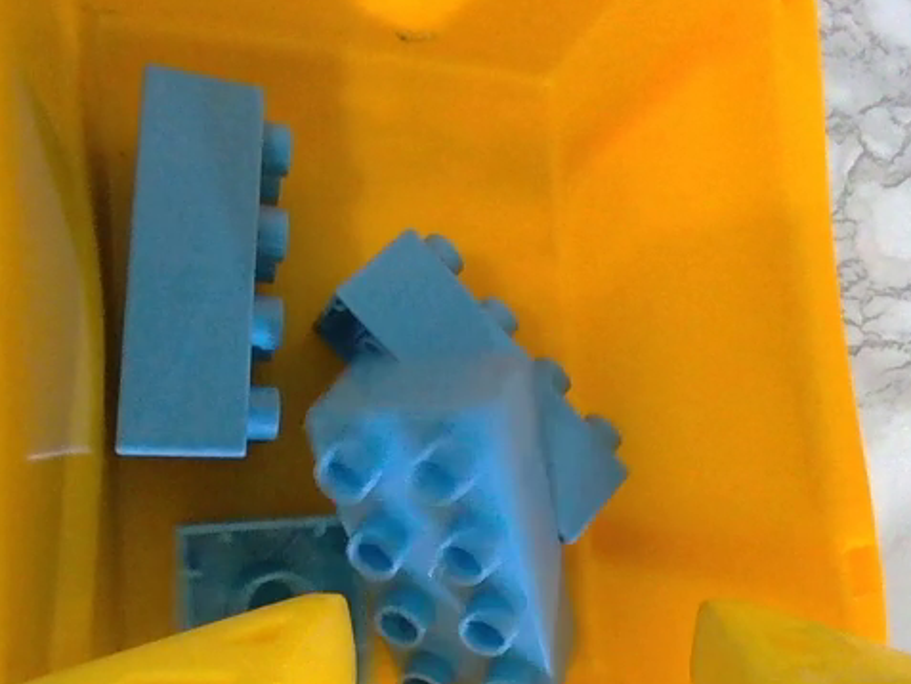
Is the long blue lego seen at (207, 234) less than 4 centimetres wide? (Y/N) -> Y
State which way the long blue lego seen at (207, 234) must move sideways for it to be horizontally centred in the photo. -> Right
